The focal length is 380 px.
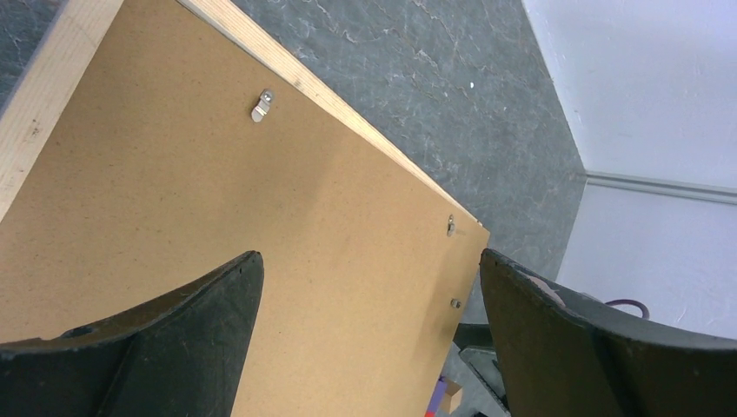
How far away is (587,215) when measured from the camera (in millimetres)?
943

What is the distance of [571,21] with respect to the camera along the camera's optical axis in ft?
1.704

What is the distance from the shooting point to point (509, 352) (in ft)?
0.373

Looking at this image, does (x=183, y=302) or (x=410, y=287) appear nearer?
(x=183, y=302)

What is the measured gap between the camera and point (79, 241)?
0.616ft

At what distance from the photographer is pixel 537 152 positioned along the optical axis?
0.636 meters

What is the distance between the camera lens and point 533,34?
530 millimetres

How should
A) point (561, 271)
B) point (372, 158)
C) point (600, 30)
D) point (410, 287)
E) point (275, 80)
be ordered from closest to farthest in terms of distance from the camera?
1. point (275, 80)
2. point (372, 158)
3. point (410, 287)
4. point (600, 30)
5. point (561, 271)

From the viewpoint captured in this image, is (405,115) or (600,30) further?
(600,30)

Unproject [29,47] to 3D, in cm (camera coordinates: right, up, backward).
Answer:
(-14.9, 7.0, -16.1)

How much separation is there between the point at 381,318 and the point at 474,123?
10.10 inches

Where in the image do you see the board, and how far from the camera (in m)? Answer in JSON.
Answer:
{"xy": [217, 199], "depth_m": 0.233}

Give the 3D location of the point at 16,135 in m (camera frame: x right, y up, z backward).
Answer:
(-0.157, 0.033, -0.164)

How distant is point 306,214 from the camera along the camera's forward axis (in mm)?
278

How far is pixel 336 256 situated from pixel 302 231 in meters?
0.042

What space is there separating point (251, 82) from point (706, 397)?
0.245 m

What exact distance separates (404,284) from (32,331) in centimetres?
27.7

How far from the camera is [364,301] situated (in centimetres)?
33.6
